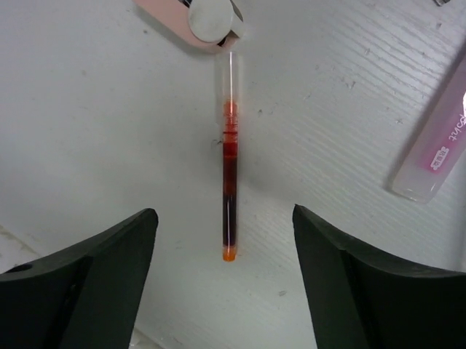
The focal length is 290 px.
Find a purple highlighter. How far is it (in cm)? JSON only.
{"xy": [439, 147], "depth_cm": 15.7}
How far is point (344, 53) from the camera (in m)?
0.17
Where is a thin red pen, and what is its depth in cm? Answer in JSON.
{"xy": [230, 69], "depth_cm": 18.3}
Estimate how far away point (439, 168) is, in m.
0.16
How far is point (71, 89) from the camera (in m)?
0.21
